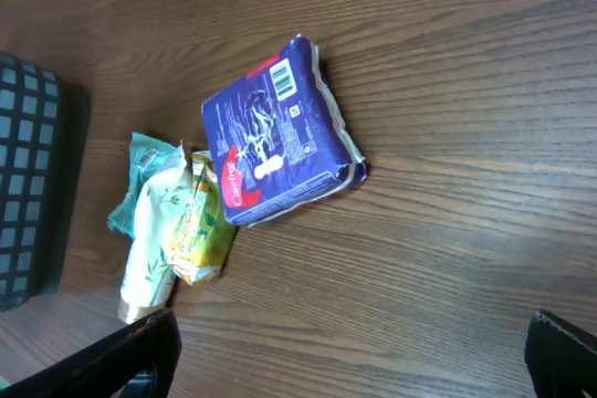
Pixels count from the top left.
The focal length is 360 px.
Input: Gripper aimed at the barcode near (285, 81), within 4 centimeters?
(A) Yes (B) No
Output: (B) No
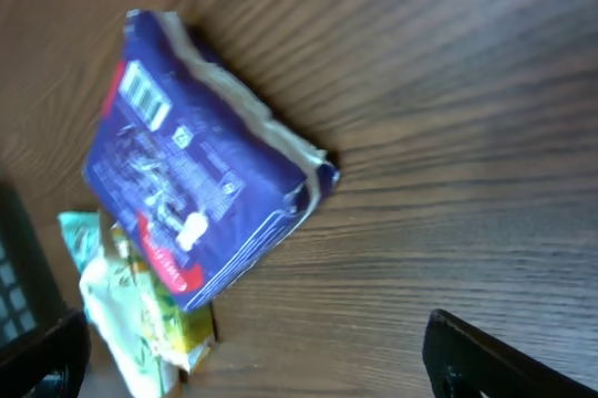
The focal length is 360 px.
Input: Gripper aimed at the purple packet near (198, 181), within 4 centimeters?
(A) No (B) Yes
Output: (B) Yes
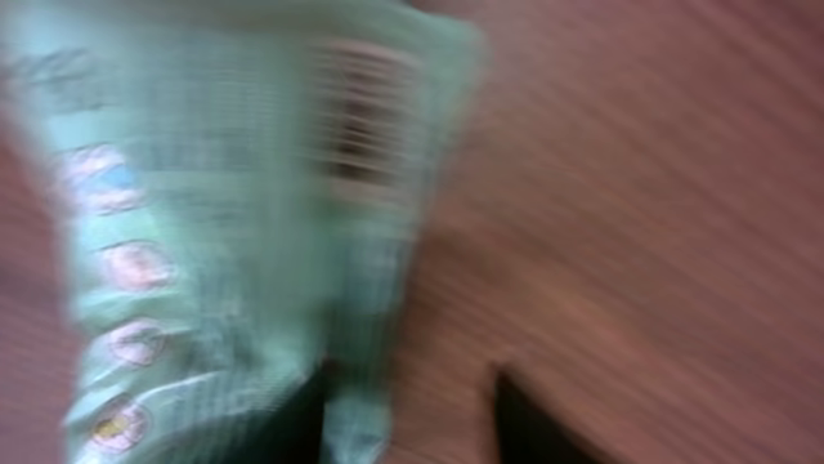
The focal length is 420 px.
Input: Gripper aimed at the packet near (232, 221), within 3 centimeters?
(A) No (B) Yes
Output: (A) No
